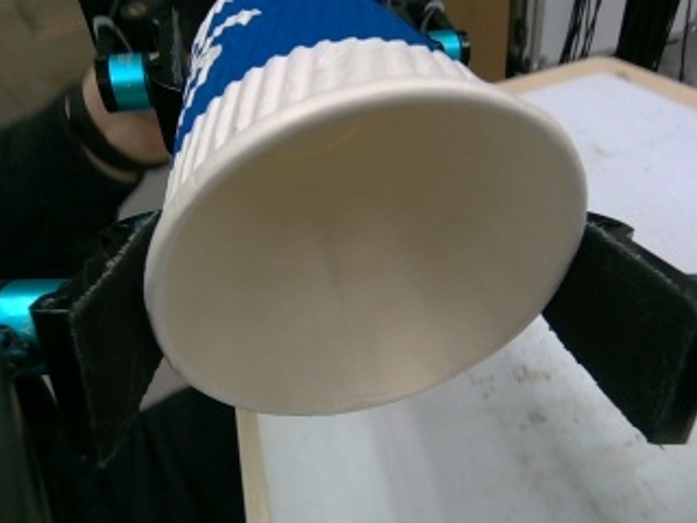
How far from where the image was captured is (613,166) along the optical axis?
18.71 inches

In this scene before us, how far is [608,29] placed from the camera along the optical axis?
1.429 meters

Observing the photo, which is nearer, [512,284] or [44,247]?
[512,284]

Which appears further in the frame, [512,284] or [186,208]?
[512,284]

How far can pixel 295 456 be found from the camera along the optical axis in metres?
0.287

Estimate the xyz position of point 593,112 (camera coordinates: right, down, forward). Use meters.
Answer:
(0.286, -0.175, 0.569)

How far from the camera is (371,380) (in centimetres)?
10.0

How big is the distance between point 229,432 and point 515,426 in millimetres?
240

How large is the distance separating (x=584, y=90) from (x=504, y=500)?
546 millimetres

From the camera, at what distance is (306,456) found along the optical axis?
0.286 meters

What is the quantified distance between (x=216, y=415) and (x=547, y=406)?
274 mm

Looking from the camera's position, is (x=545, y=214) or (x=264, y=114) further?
(x=545, y=214)

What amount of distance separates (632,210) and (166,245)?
44.4 centimetres

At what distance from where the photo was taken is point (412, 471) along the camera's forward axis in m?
0.270

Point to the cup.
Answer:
(351, 238)

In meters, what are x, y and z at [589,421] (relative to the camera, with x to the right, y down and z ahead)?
(0.137, 0.092, 0.278)

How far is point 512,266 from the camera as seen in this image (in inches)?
3.56

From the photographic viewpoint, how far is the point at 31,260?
1.029ft
